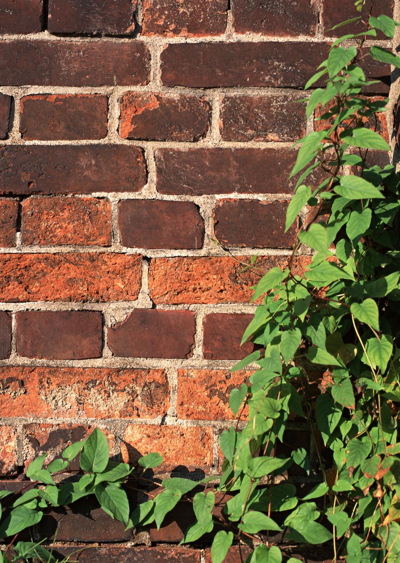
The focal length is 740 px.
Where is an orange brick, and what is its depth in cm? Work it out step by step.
Position in the image: (170, 444)
Edges: (124, 441), (212, 449)
Size in pixels = √((212 - 124)² + (449 - 441)²) = 88 px
Real size ≈ 11.3 cm
Distance from the camera = focal length · real size / size in pixels = 740 · 11.3 / 88 = 95.0 cm
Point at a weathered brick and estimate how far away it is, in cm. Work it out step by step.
Position in the image: (244, 66)
Edges: (161, 66), (326, 58)
Size in pixels = √((326 - 161)² + (66 - 58)²) = 165 px
Real size ≈ 21.1 cm
Distance from the camera = focal length · real size / size in pixels = 740 · 21.1 / 165 = 94.6 cm
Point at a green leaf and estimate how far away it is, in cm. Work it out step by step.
Position in the image: (356, 188)
Edges: (335, 185), (383, 196)
Size in pixels = √((383 - 335)² + (196 - 185)²) = 49 px
Real size ≈ 5.2 cm
Distance from the camera = focal length · real size / size in pixels = 740 · 5.2 / 49 = 78.5 cm
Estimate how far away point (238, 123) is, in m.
0.948
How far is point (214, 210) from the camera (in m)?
0.947
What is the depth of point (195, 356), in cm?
94.5
